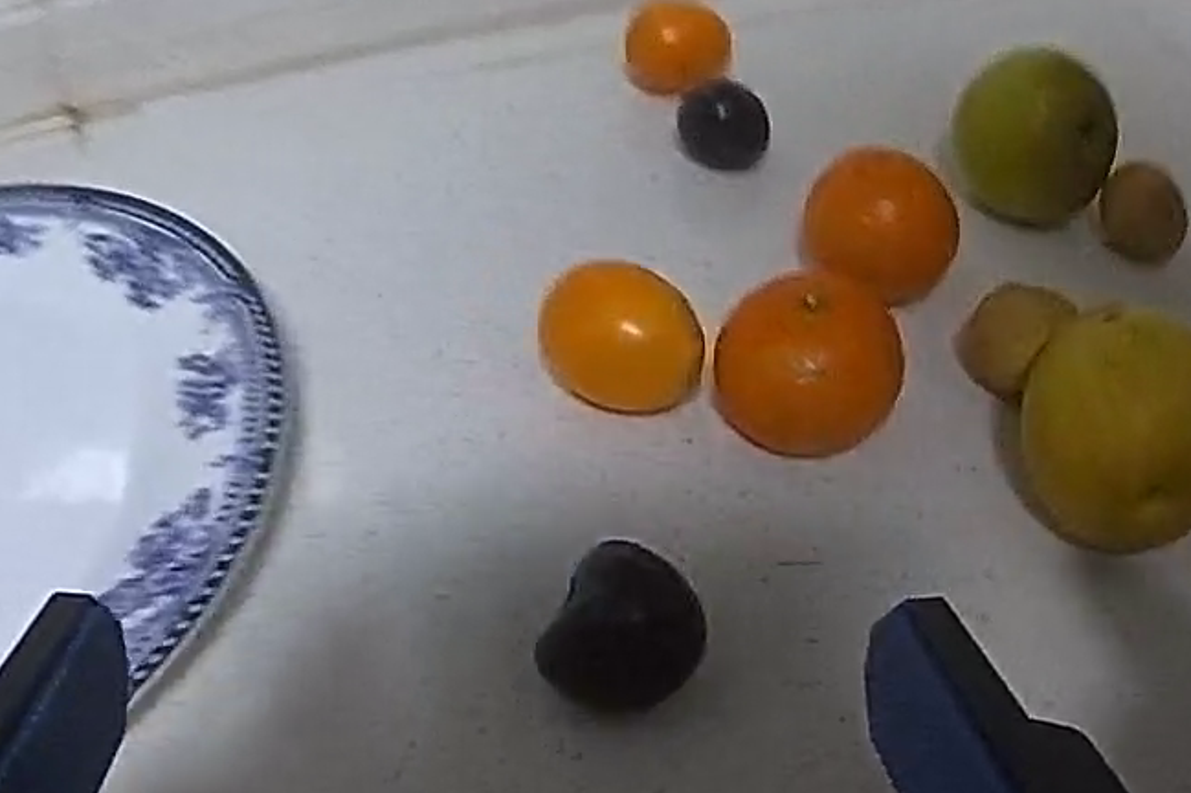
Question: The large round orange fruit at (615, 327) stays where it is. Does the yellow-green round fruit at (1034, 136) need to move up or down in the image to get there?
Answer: down

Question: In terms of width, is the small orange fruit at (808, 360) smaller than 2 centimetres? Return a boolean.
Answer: false

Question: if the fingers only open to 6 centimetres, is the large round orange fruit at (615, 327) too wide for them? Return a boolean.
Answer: false

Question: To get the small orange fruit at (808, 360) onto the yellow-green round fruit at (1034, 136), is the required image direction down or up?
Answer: up

